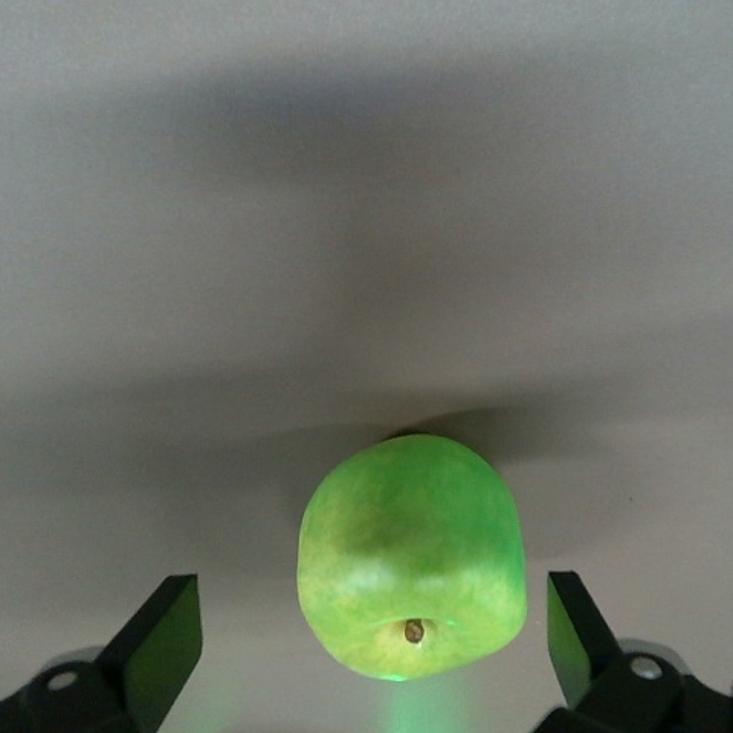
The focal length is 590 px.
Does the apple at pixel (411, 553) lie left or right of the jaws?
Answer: right
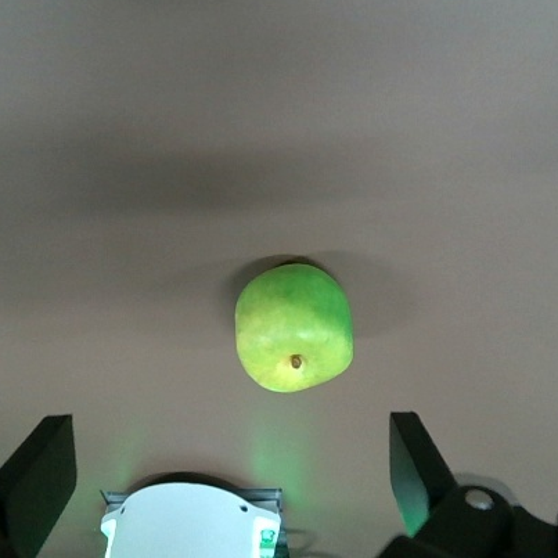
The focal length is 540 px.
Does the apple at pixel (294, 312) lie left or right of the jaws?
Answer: right
